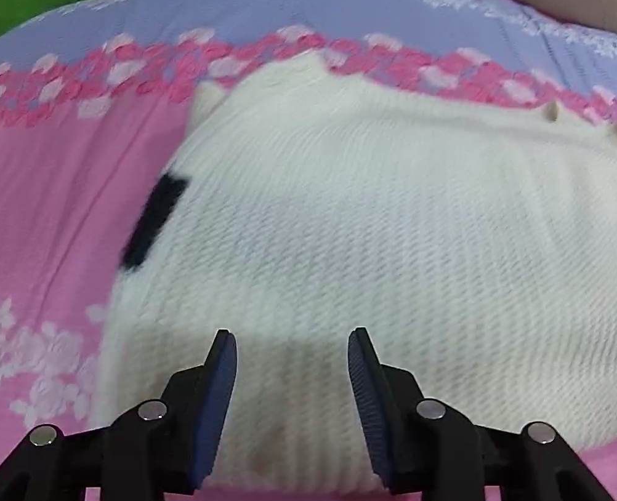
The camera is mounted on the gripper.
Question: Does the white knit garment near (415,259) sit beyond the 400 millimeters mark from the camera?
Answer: No.

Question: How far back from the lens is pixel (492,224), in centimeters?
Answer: Roughly 18 centimeters from the viewpoint.

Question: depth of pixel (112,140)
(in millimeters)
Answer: Somewhere near 244 millimeters.

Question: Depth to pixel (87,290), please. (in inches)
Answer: Roughly 7 inches.

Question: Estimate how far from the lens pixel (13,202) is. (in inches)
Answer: Estimated at 8 inches.

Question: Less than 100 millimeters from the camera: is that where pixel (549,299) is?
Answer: No.

